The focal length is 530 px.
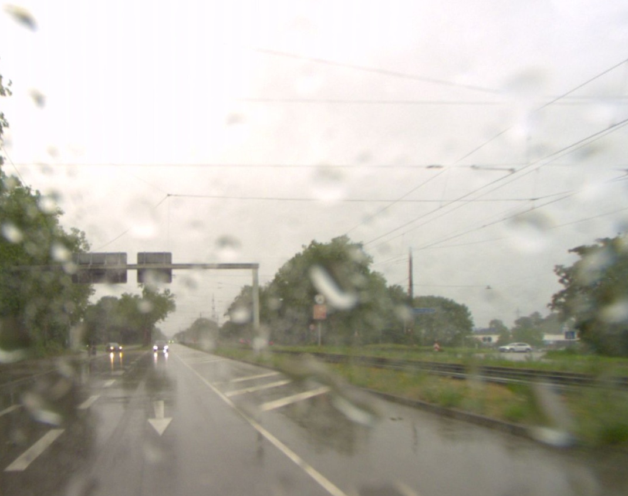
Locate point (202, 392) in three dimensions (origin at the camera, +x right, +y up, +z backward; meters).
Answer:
(-3.40, -4.31, -15.59)

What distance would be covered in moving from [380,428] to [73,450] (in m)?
5.41

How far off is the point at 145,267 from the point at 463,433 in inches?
1043

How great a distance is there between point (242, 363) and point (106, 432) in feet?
77.4

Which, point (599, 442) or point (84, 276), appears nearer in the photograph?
point (599, 442)

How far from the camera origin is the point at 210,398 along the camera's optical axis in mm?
13837

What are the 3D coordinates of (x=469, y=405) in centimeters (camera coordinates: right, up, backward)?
(289, -317, -1151)

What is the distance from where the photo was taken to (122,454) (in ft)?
22.9

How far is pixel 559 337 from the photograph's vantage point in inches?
2557

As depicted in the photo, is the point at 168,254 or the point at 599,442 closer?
the point at 599,442

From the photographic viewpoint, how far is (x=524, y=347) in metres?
89.1

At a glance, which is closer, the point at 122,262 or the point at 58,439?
the point at 58,439

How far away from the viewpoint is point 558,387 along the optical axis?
17.5 m

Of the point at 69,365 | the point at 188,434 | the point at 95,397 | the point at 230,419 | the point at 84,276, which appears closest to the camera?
the point at 188,434

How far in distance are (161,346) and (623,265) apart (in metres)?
48.1

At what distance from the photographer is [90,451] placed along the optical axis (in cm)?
711

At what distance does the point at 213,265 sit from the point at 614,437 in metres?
28.7

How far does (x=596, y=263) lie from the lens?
63603 millimetres

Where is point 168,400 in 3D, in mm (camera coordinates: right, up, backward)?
(-3885, -4016, -13510)

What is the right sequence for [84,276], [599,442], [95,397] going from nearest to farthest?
[599,442], [95,397], [84,276]

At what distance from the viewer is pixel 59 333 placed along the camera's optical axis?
50.6 m

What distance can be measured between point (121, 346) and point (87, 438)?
226 feet

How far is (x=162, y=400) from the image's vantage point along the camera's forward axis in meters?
13.6
